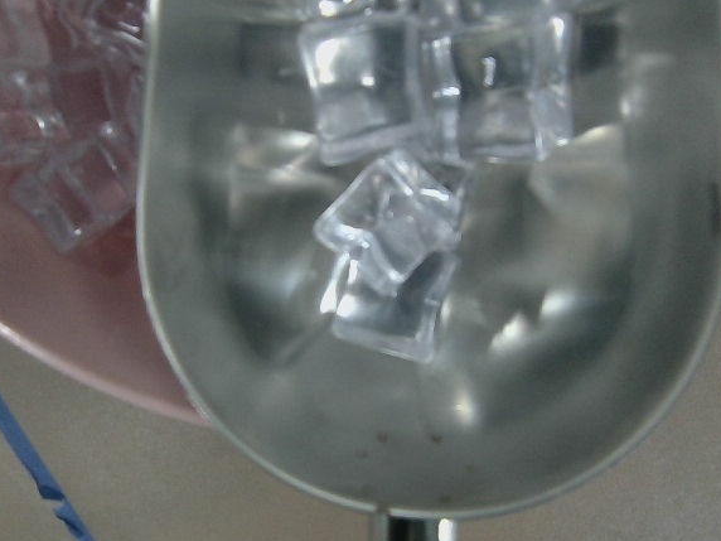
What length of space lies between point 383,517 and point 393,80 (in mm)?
83

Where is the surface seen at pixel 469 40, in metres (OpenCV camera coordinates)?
(0.022, -0.045, 0.116)

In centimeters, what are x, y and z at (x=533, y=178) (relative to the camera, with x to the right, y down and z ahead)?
(3.5, -1.8, 11.7)

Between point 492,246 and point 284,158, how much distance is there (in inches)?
1.82

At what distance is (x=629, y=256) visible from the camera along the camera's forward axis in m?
0.112

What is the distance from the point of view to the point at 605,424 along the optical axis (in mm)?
106

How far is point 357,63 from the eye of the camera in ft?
0.387

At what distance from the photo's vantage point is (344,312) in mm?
117

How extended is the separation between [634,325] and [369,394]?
2.04 inches

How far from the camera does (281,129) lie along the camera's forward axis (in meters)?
0.122

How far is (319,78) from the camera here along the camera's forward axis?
120 millimetres

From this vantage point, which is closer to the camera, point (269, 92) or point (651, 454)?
point (269, 92)

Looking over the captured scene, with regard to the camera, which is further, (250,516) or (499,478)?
(250,516)

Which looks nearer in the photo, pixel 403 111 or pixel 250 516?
pixel 403 111

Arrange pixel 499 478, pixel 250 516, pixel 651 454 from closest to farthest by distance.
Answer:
pixel 499 478
pixel 651 454
pixel 250 516

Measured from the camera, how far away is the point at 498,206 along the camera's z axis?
118 millimetres

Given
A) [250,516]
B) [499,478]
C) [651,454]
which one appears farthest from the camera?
[250,516]

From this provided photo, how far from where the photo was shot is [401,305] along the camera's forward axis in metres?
0.116

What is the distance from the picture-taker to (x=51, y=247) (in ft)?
0.452

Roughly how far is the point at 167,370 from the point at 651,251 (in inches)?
3.99

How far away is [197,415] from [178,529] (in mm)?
163

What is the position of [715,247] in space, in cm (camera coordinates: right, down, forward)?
(6.5, -0.4, 10.7)

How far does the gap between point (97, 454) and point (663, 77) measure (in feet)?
0.805
